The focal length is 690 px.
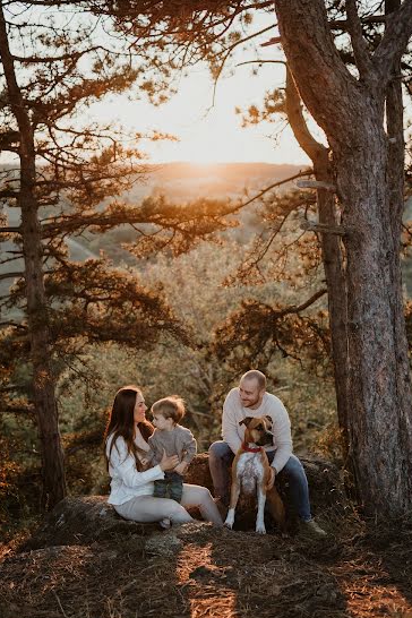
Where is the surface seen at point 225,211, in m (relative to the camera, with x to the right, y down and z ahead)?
(0.31, -1.54, 10.75)

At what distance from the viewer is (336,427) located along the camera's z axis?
9.87 metres

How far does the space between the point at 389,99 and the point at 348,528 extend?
184 inches

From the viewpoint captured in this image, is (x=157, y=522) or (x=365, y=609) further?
(x=157, y=522)

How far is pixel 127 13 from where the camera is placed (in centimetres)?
710

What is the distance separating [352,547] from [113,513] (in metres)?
2.29

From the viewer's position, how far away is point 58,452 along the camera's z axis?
11.1 meters

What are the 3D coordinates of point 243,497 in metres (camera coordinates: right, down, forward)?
(0.34, 1.71, 6.27)

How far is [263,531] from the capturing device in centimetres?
595

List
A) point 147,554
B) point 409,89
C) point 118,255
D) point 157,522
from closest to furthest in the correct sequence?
point 147,554, point 157,522, point 409,89, point 118,255

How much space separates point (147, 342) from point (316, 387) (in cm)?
1361

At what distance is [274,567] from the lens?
465 centimetres

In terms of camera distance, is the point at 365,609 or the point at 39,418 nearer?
the point at 365,609

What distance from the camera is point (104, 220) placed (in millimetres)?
11115

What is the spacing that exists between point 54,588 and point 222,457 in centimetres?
252

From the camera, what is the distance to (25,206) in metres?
10.5

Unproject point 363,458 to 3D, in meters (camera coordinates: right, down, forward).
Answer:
(1.44, 1.37, 6.30)

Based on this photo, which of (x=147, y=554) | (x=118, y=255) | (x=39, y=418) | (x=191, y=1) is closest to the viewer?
(x=147, y=554)

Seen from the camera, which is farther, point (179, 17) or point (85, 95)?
point (85, 95)

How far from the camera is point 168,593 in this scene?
13.9 ft

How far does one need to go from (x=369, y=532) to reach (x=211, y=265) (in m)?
22.8

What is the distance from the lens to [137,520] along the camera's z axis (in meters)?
5.93

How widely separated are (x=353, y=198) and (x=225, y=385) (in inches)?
246
